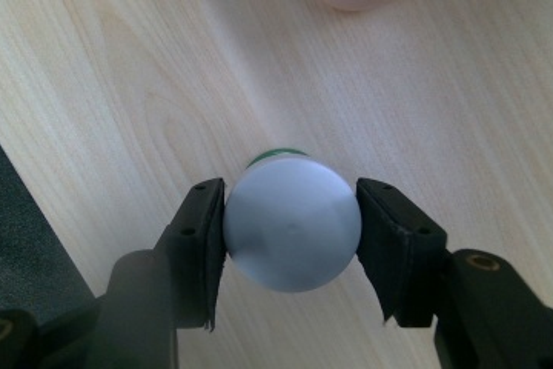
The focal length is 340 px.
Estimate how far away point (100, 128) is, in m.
0.146
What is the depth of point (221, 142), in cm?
14.7
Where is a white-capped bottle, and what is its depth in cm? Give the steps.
Location: (291, 225)
Opposite edges: (225, 222), (360, 222)
Span in the image = 360 - 225 = 135 px
Real span ≈ 3.5 cm
Depth = focal length · real span / span in the image = 340 · 3.5 / 135 = 8.8 cm
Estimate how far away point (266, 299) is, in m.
0.159
